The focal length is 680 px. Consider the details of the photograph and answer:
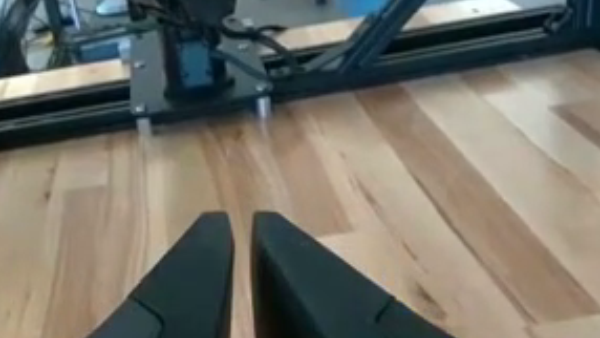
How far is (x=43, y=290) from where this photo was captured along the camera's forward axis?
16.39 inches

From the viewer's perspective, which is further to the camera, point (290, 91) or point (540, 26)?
point (540, 26)

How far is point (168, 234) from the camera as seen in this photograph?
46.0 cm

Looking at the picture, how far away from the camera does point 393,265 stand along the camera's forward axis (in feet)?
1.38

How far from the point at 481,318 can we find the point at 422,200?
0.11m

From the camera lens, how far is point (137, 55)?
2.255 feet

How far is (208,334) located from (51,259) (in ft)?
1.35

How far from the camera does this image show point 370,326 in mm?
72

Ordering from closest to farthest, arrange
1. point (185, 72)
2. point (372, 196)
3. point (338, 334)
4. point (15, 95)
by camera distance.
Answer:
point (338, 334), point (372, 196), point (185, 72), point (15, 95)

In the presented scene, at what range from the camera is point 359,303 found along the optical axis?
7.7 cm

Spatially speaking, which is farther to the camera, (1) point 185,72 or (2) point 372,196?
(1) point 185,72

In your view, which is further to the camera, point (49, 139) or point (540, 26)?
point (540, 26)

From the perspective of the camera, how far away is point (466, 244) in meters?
0.43

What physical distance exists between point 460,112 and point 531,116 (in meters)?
0.05

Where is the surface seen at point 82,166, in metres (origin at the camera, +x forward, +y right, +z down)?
(0.546, -0.180, -0.001)

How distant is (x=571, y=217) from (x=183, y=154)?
0.928 ft

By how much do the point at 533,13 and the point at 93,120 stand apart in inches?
17.04

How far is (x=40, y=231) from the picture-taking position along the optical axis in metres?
0.47

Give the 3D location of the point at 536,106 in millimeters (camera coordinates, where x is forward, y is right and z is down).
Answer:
(575, 184, -51)

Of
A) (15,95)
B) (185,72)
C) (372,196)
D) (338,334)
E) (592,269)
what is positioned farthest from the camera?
(15,95)

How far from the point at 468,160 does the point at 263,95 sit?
18.1 centimetres

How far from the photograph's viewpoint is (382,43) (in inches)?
24.43

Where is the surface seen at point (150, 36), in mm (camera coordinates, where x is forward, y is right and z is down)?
(725, -165, -145)
